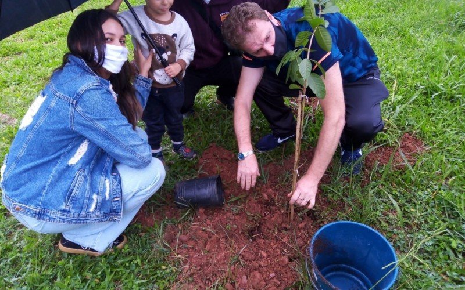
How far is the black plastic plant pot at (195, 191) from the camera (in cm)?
217.8
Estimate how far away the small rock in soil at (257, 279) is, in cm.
184.6
